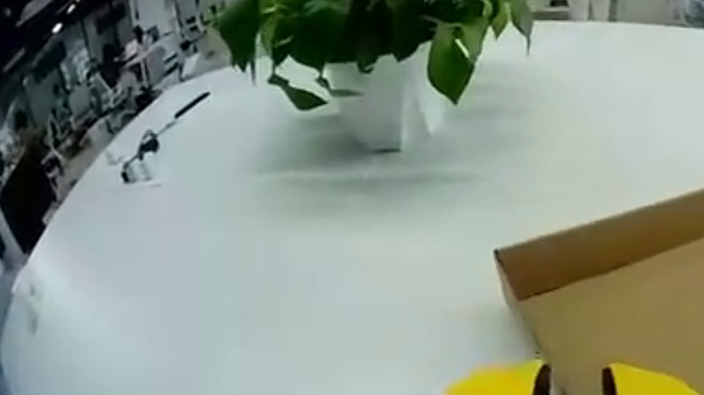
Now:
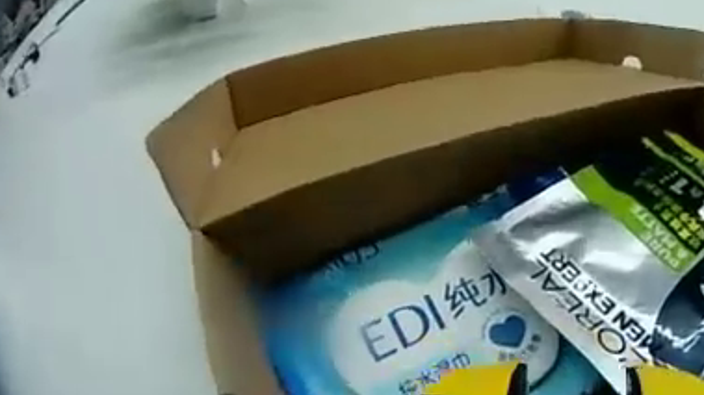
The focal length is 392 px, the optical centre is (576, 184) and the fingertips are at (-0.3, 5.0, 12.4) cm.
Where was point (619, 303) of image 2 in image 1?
out of view
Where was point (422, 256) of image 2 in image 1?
out of view
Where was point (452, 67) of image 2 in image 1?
[703, 230]
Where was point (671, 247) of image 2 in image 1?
out of view
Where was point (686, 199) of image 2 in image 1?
out of view
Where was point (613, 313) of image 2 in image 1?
out of view
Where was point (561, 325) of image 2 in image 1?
out of view
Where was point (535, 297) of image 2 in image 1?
out of view
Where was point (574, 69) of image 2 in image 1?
out of view
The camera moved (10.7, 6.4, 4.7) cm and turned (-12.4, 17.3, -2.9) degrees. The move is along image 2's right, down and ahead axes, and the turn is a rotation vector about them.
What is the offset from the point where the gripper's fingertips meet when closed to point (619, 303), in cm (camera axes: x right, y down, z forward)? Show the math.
Same point in image 1: out of view, so can't triangulate
Depth ~ 15.5 cm
Right of the camera ~ 1.8 cm
Down from the camera ~ 4.9 cm
Offset = (right, down, depth) - fingertips = (1.8, 4.9, 15.5) - (-0.3, 5.0, 12.4) = (2.1, -0.1, 3.1) cm
Between the fingers? no
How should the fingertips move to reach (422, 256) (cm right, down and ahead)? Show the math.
Same point in image 1: out of view, so can't triangulate
Depth ~ 16.5 cm
Right of the camera ~ -6.9 cm
Down from the camera ~ 3.3 cm
Offset = (right, down, depth) - fingertips = (-6.9, 3.3, 16.5) - (-0.3, 5.0, 12.4) = (-6.6, -1.7, 4.1) cm
Between the fingers? no
